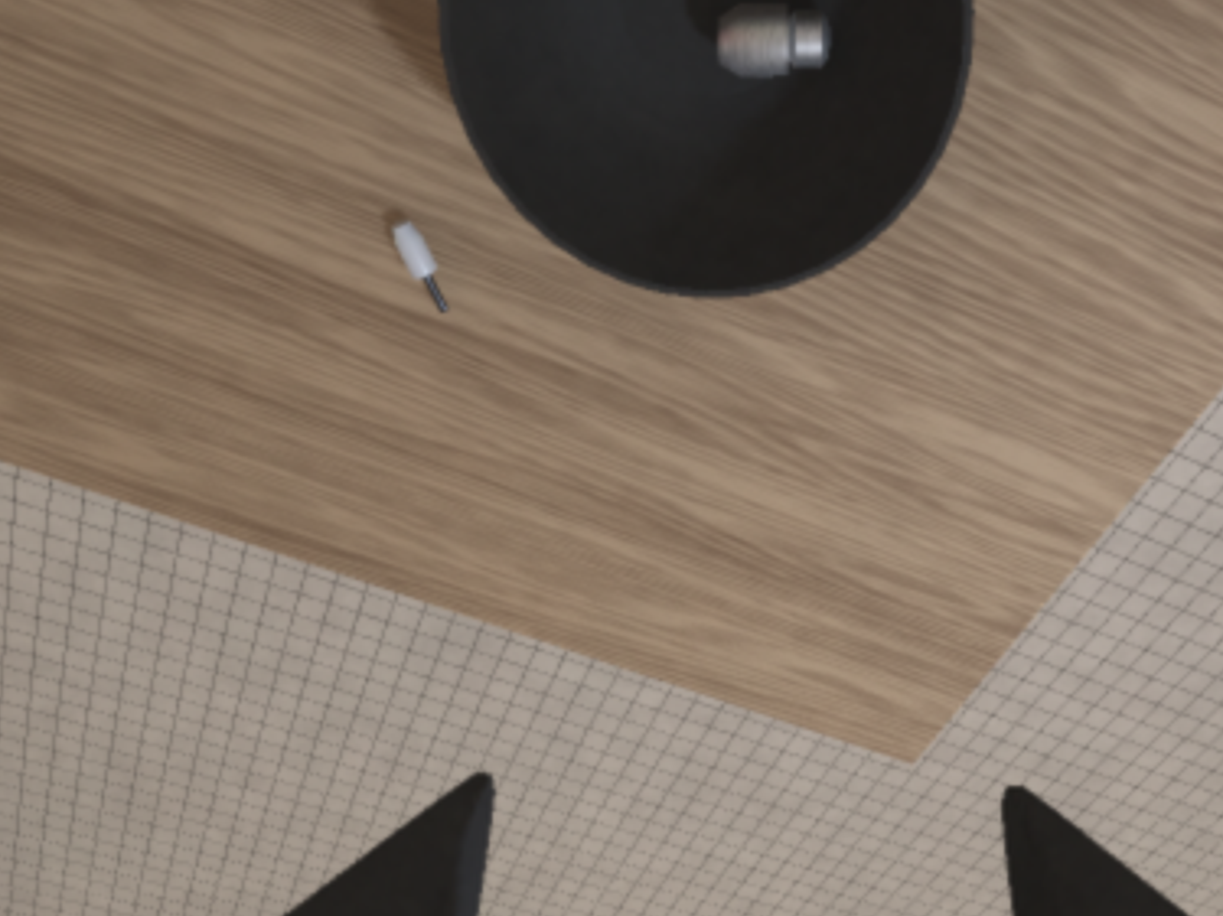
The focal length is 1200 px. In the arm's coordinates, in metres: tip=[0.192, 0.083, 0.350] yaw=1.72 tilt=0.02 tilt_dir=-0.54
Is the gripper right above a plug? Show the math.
Plug: at (771, 40)
Going straight down, the gripper lands at: (765, 28)
Gap right in the picture: about 0.003 m
Gap up in the picture: about -0.003 m
Picture right, in the arm's axes = (cos(yaw), sin(yaw)) = (cos(1.72), sin(1.72)) = (-0.149, 0.989)
Picture up, in the arm's axes = (-sin(yaw), cos(yaw)) = (-0.989, -0.149)
Move = gap right * picture right + gap up * picture up = 0.003 * (-0.149, 0.989) + (-0.003) * (-0.989, -0.149) = (0.003, 0.003) m
New position = tip + move = (0.192, 0.083) + (0.003, 0.003) = (0.195, 0.086) m
Distance to move = sqrt(0.003^2 + 0.003^2) = 0.004 m
Lined up (within 0.02 m)? 0.004 < 0.02, so yes
